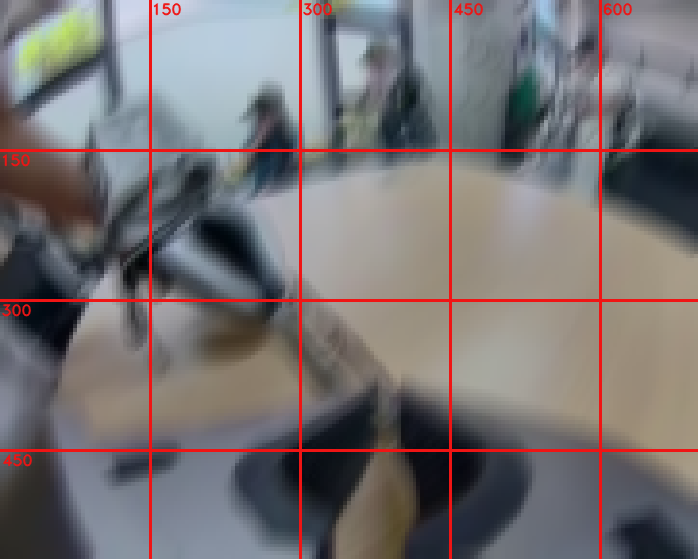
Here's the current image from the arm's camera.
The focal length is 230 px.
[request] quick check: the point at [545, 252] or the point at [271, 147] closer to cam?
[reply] the point at [545, 252]
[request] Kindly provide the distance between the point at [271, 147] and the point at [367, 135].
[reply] about 1.2 m
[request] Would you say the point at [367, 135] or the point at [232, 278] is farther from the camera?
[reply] the point at [367, 135]
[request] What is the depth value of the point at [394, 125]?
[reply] about 1.5 m
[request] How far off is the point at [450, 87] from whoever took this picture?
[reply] about 1.6 m
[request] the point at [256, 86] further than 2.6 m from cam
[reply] no
